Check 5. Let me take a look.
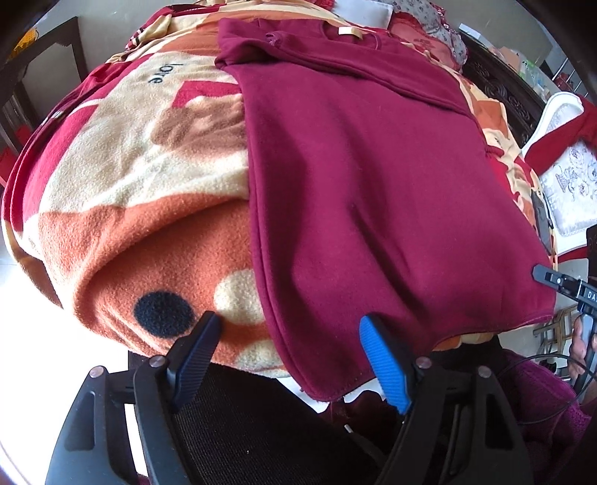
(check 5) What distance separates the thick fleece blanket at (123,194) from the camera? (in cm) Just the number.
10.7
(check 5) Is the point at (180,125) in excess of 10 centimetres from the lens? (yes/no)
Yes.
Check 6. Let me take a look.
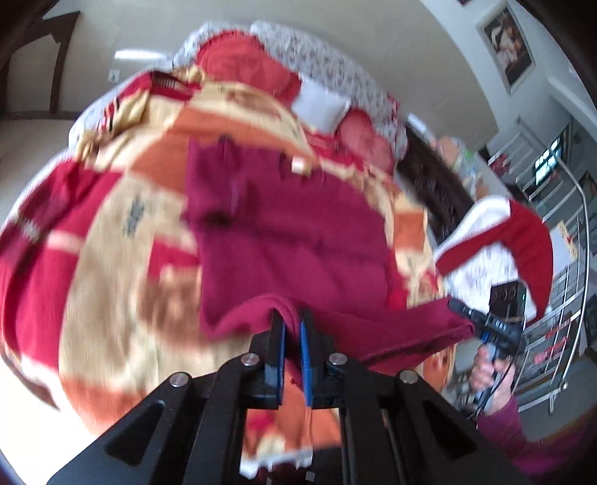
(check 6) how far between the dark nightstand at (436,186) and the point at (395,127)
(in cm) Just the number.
44.4
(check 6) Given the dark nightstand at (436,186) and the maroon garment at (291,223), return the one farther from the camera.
dark nightstand
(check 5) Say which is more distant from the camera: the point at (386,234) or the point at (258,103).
point at (258,103)
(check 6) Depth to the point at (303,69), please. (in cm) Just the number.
77.7
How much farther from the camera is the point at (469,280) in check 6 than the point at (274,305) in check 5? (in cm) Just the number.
54.1
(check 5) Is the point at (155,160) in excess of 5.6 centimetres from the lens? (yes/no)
Yes.
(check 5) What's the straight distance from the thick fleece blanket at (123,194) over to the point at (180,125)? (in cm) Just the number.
8.6
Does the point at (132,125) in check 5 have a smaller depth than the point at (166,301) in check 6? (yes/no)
Yes.
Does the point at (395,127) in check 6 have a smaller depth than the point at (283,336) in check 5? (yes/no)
No.
